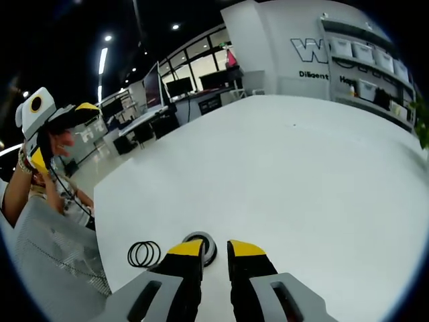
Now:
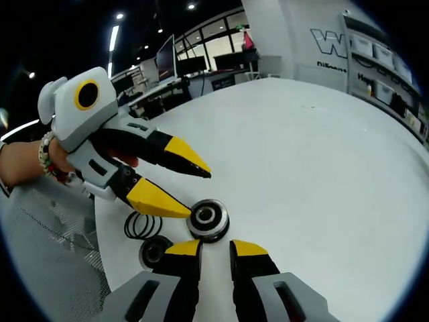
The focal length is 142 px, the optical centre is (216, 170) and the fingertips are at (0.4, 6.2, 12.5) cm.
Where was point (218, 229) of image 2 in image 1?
[207, 256]
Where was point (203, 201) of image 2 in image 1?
[195, 233]
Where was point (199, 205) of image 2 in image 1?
[192, 237]
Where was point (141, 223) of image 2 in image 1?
[143, 253]
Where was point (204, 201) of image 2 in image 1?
[197, 234]
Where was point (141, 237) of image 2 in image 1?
[143, 266]
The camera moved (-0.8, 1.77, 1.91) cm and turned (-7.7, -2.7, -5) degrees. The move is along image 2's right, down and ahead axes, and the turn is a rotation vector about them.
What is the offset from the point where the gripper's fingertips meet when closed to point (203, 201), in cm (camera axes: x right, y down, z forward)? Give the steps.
In image 1: (195, 233)
Lens distortion: small
Corrected for the turn = (195, 233) rotated by (7.7, 2.7, 5) degrees = (198, 209)
Disparity in y = 209 − 201 = 8 px, too small to triangulate
Depth by eye ≈ 14.3 cm
Right of the camera = (x − centre x) × depth / focal length = (203 − 216) × 14.3 / 142 = -1.3 cm
Down from the camera = (y − centre y) × depth / focal length = (201 − 170) × 14.3 / 142 = 3.1 cm
Offset = (right, down, depth) − fingertips = (-1.3, 3.1, 14.3) − (0.4, 6.2, 12.5) = (-1.7, -3.1, 1.8) cm
Between the fingers? no
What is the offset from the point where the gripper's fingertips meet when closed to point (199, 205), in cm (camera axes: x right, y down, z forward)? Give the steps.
In image 1: (192, 237)
Lens distortion: small
Corrected for the turn = (192, 237) rotated by (7.7, 2.7, 5) degrees = (195, 213)
Disparity in y = 213 − 205 = 8 px, too small to triangulate
Depth by eye ≈ 14.0 cm
Right of the camera ≈ -1.7 cm
Down from the camera ≈ 3.6 cm
Offset = (right, down, depth) − fingertips = (-1.7, 3.6, 14.0) − (0.4, 6.2, 12.5) = (-2.1, -2.6, 1.5) cm
Between the fingers? no
